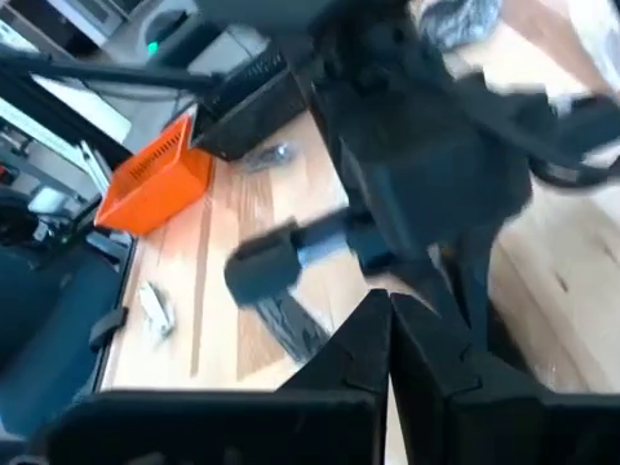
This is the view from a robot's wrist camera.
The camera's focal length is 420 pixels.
Input: What distance separates the spot at [549, 268] from the camera?
A) 297mm B) 211mm
Output: B
Input: how far apart the spot at [52, 342] and the spot at [70, 355]
A) 166mm B) 98mm
Output: A
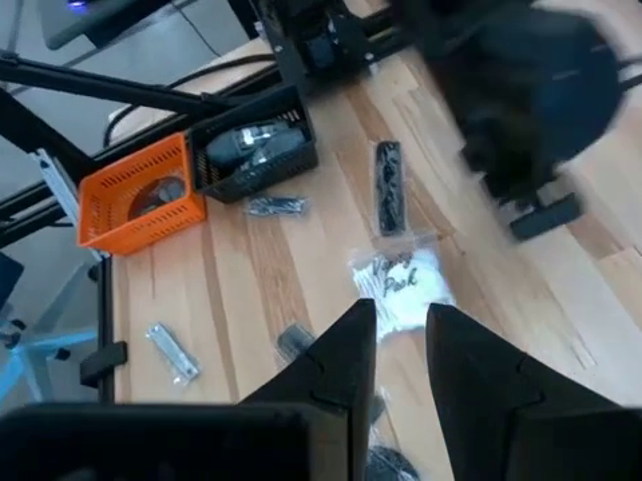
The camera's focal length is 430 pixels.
Input: What distance separates the spot at [464, 62] from the camera?
A) 258mm B) 478mm C) 884mm
Output: A
Input: how far apart the spot at [80, 349] and the spot at [464, 62]
A) 1695mm B) 3316mm C) 866mm D) 6487mm
Output: A
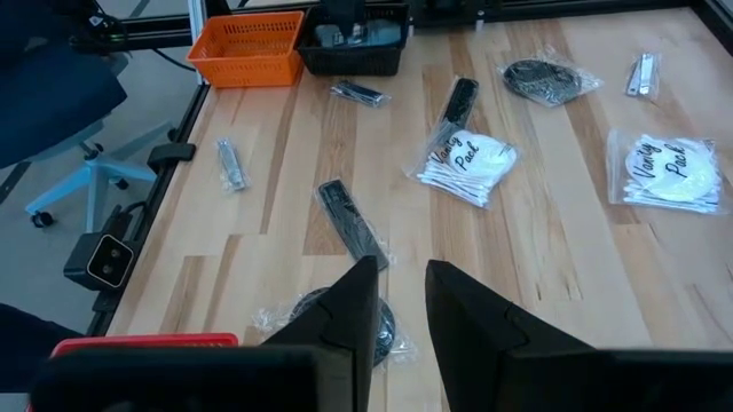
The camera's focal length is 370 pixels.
Input: What distance separates the spot at [141, 66] from the camera?
A) 1970mm B) 1161mm C) 685mm
Output: A
Input: how far apart the spot at [423, 111] and the spot at [691, 316]
A) 630mm B) 345mm
Output: B
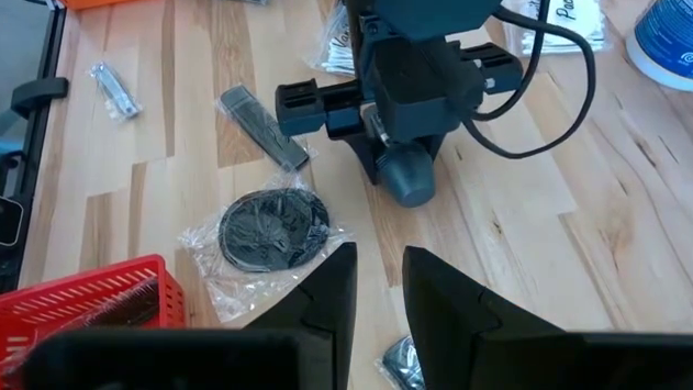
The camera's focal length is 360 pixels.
Input: What distance separates the spot at [233, 123] from the camera?
A) 368mm B) 545mm
Output: A
Input: how far apart the spot at [339, 55] and the spot at [474, 110]
A) 216mm B) 117mm
Output: A
